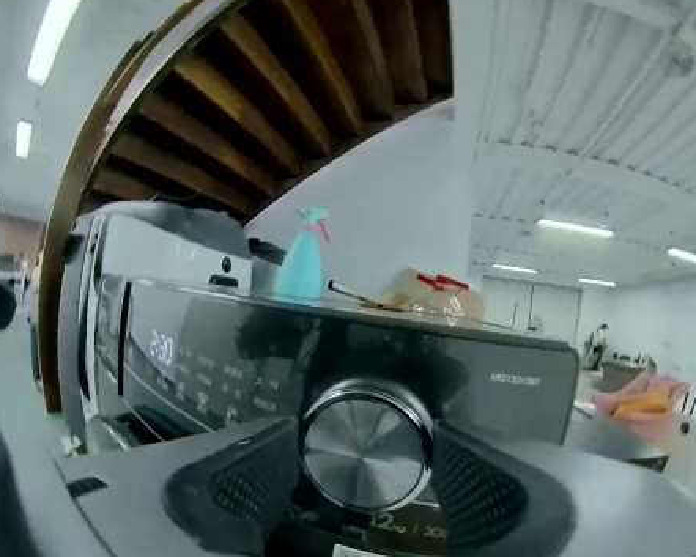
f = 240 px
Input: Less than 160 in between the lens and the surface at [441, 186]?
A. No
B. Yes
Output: B
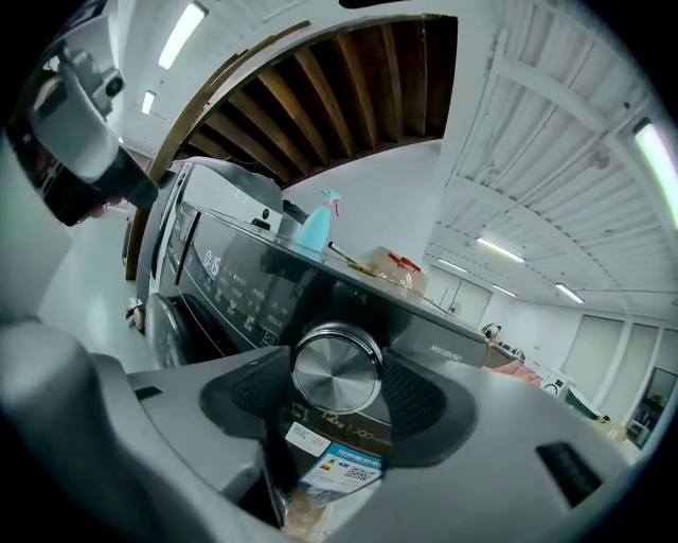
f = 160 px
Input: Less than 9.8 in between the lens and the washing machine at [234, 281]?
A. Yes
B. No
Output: A
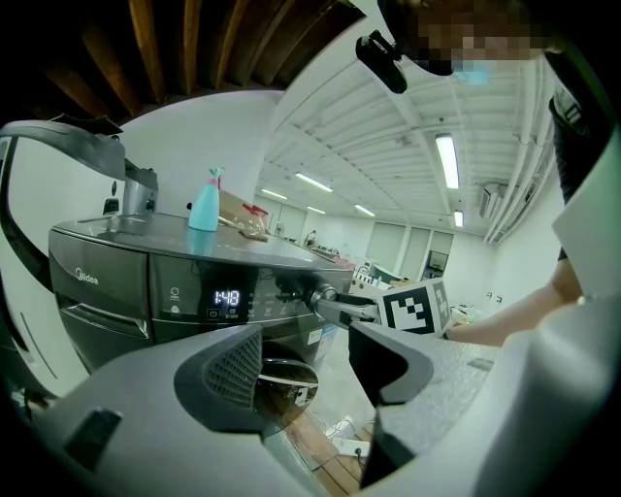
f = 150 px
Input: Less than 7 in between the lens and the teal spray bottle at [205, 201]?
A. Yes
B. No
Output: B
